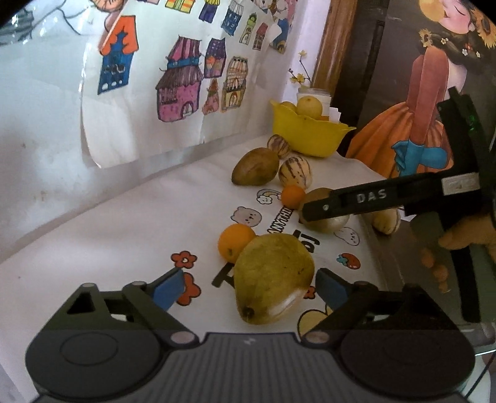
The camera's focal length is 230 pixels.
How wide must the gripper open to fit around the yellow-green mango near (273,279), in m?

0.059m

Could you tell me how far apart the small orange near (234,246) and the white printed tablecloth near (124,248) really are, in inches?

3.8in

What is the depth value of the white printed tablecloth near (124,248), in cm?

17.6cm

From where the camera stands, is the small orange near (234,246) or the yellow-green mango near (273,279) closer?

the yellow-green mango

